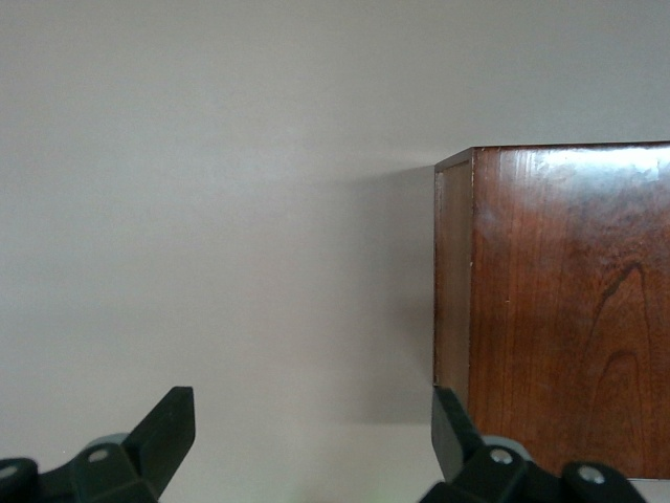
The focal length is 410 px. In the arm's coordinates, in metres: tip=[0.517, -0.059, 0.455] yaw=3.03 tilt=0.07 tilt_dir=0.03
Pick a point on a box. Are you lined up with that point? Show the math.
Box: at (566, 303)
Spot straight below the gripper: (352, 267)
Offset right in the picture: about 0.221 m
Offset up in the picture: about -0.012 m
Picture right, in the arm's axes = (cos(yaw), sin(yaw)) = (cos(3.03), sin(3.03)) = (-0.994, 0.111)
Picture up, in the arm's axes = (-sin(yaw), cos(yaw)) = (-0.111, -0.994)
Move = offset right * picture right + offset up * picture up = 0.221 * (-0.994, 0.111) + (-0.012) * (-0.111, -0.994) = (-0.218, 0.036) m
New position = tip + move = (0.517, -0.059) + (-0.218, 0.036) = (0.299, -0.023) m
Distance to move = sqrt((-0.218)^2 + 0.036^2) = 0.221 m
Lined up (within 0.02 m)? 0.221 >= 0.02, so no
